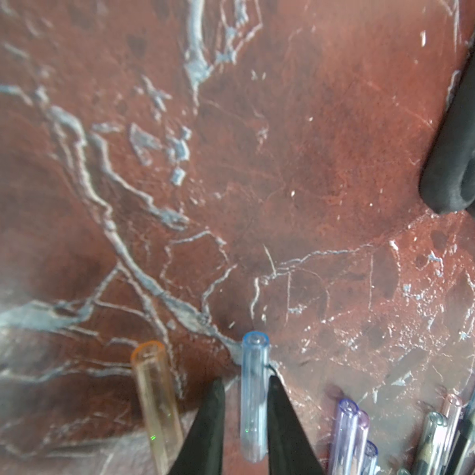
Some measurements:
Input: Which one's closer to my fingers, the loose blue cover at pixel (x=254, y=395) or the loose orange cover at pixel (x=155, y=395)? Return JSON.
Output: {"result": "loose blue cover"}
